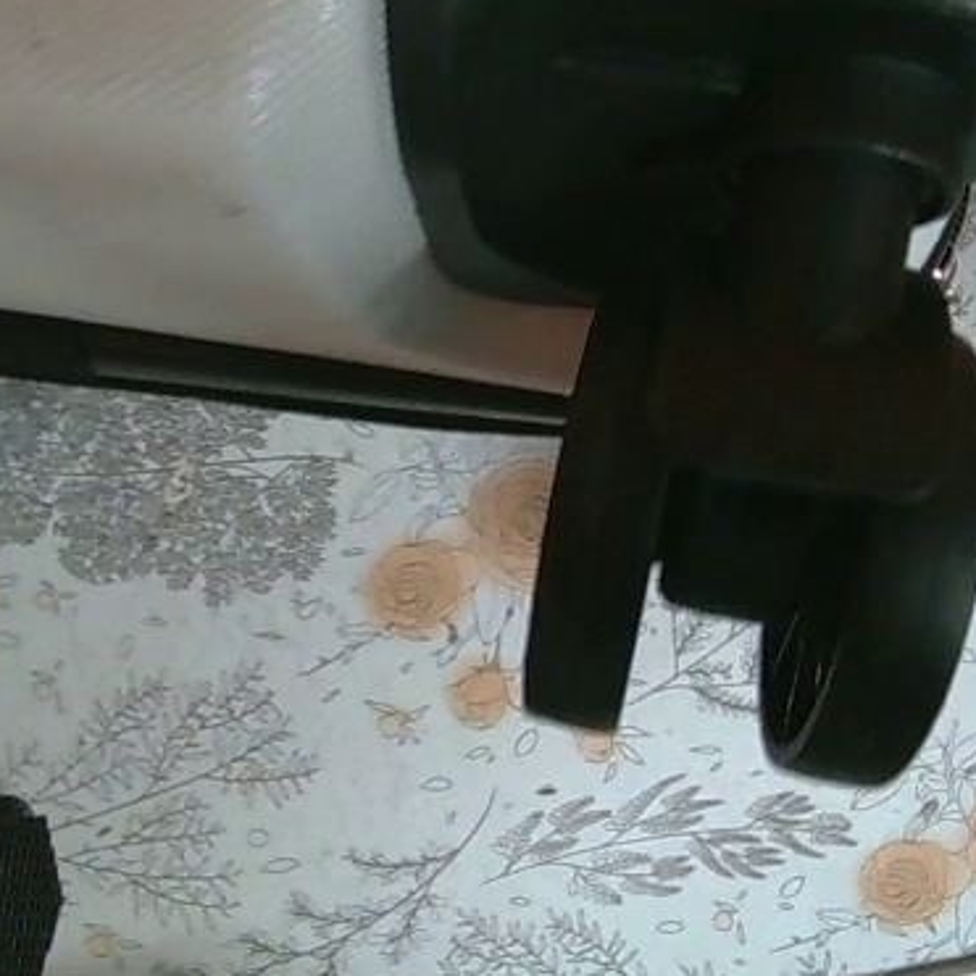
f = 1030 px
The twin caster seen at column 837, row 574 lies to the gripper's right.
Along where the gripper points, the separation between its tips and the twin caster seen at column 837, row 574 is 0.02 m.
